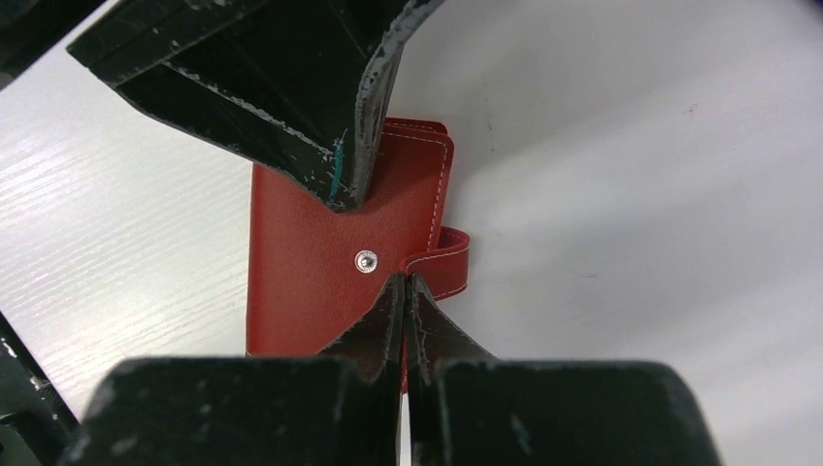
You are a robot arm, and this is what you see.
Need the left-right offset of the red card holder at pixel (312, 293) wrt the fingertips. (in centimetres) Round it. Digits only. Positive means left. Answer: 4
